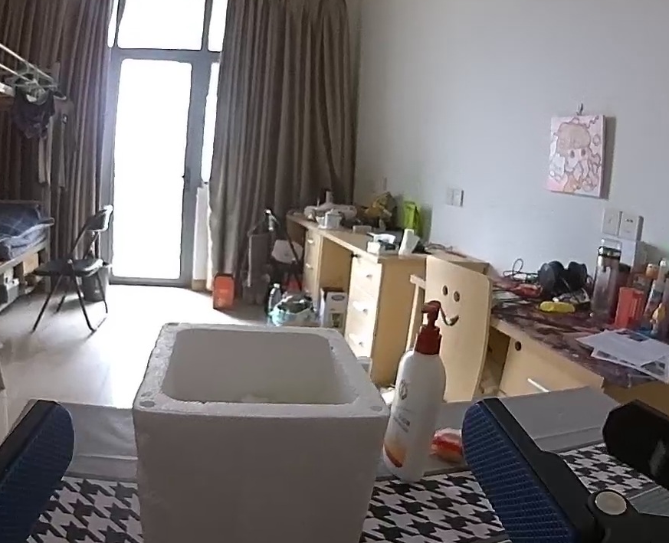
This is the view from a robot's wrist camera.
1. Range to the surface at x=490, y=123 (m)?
Roughly 2.121 meters
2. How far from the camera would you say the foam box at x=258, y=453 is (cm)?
Roughly 28.9 centimeters
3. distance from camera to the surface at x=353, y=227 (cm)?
Roughly 307.9 centimeters
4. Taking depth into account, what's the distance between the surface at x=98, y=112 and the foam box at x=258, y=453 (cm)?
Roughly 368.7 centimeters
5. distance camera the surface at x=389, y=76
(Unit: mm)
Roughly 3224 millimeters
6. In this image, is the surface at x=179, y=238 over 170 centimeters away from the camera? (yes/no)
Yes
